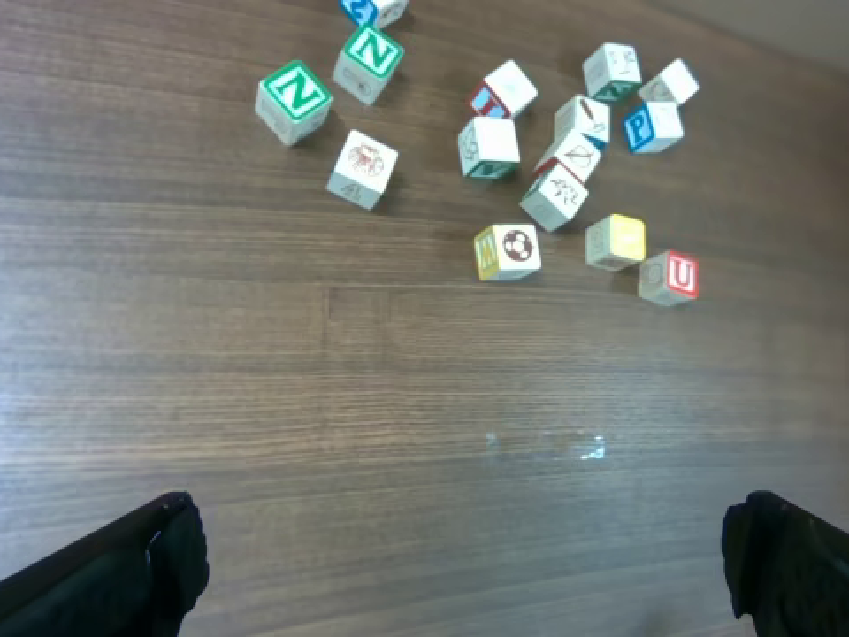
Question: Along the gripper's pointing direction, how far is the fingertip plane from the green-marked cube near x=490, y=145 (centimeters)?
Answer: 30.9 cm

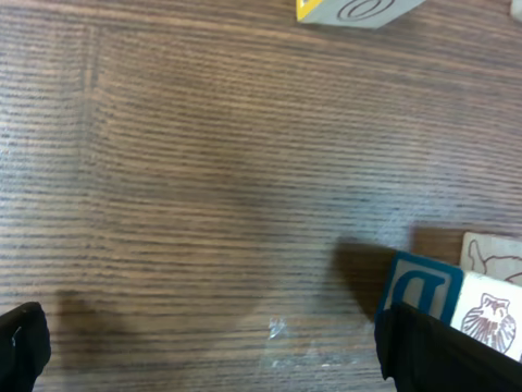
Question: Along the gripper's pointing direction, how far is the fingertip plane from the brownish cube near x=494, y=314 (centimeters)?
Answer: 0.8 cm

